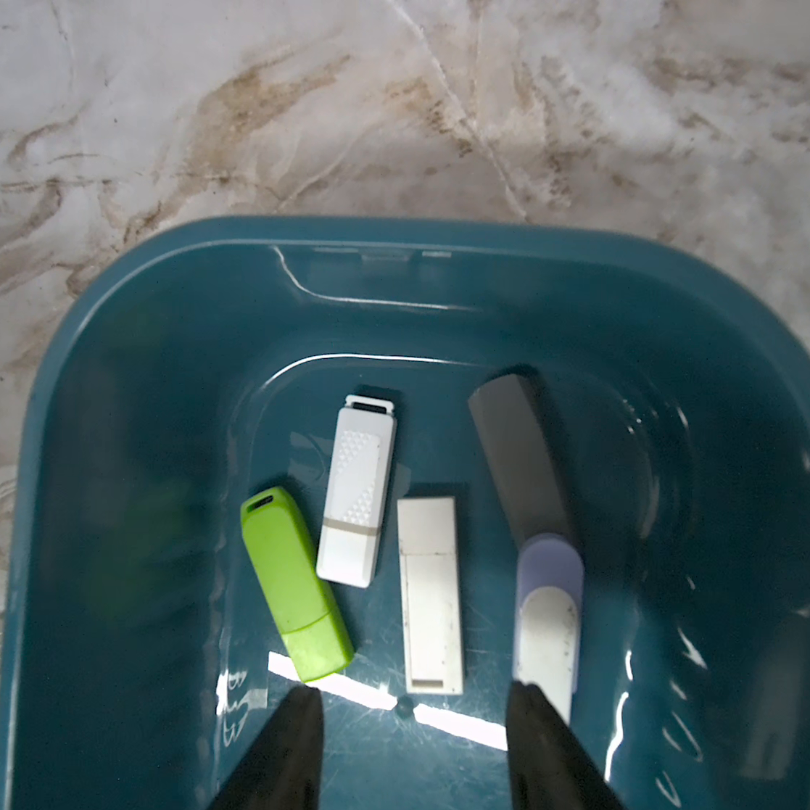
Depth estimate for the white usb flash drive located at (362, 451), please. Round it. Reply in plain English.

The z-distance from the camera to the white usb flash drive located at (362, 451) is 15 centimetres.

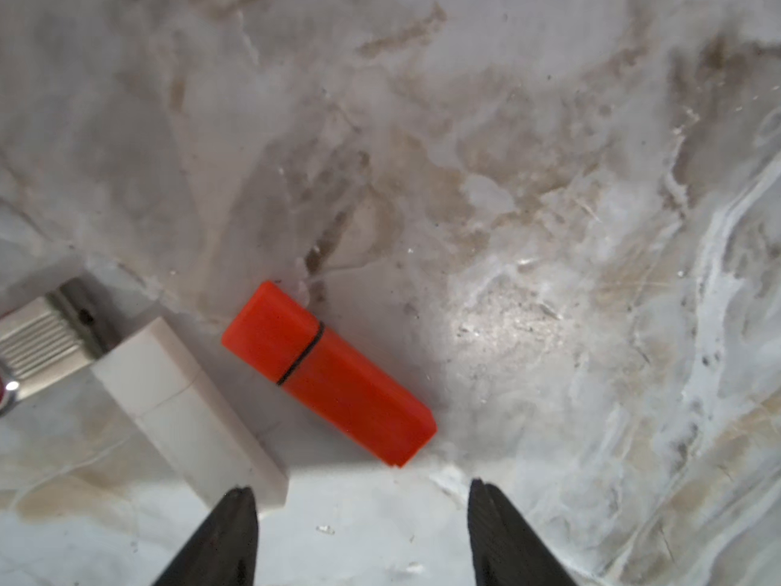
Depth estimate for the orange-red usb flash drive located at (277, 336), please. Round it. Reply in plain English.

The z-distance from the camera to the orange-red usb flash drive located at (277, 336) is 9 centimetres.

